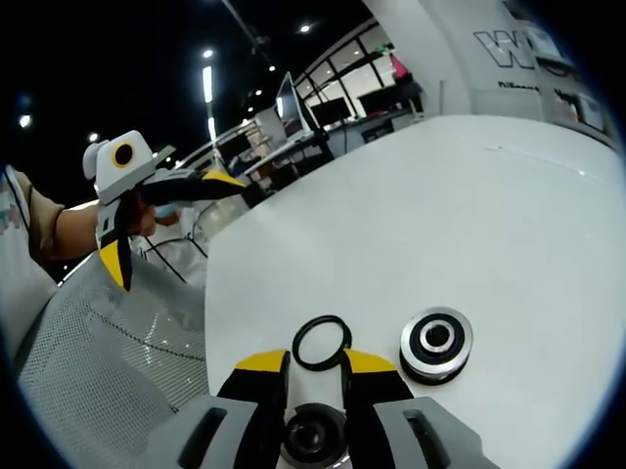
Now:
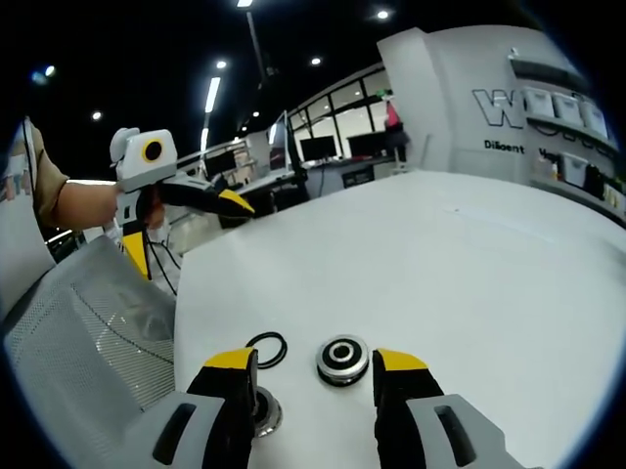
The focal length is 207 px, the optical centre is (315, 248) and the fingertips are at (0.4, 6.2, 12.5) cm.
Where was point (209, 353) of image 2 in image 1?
[243, 354]
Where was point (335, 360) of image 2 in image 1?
[430, 348]
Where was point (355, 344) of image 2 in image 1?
[454, 321]
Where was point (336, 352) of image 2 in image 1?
[430, 336]
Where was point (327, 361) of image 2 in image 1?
[416, 349]
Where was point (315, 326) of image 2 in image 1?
[381, 306]
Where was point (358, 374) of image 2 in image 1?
[461, 365]
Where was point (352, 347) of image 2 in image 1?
[451, 326]
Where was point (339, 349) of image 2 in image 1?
[434, 331]
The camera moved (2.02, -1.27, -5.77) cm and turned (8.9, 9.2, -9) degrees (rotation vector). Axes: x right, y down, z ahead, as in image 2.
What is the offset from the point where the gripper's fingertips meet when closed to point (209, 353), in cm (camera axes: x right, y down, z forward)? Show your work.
In image 1: (243, 354)
Lens distortion: too large to triangulate
Depth by eye ≈ 18.8 cm
Right of the camera ≈ -11.8 cm
Down from the camera ≈ 11.7 cm
From the fingertips = (right, down, depth) - fingertips = (-11.8, 11.7, 18.8) - (0.4, 6.2, 12.5) = (-12.2, 5.5, 6.3) cm
Would closing now pinch that exact spot? no
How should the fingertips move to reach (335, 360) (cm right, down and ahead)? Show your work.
In image 1: (430, 348)
Lens distortion: too large to triangulate
Depth by eye ≈ 14.2 cm
Right of the camera ≈ 1.6 cm
Down from the camera ≈ 8.6 cm
From the fingertips = (right, down, depth) - fingertips = (1.6, 8.6, 14.2) - (0.4, 6.2, 12.5) = (1.2, 2.4, 1.7) cm
Would closing now pinch that exact spot? no
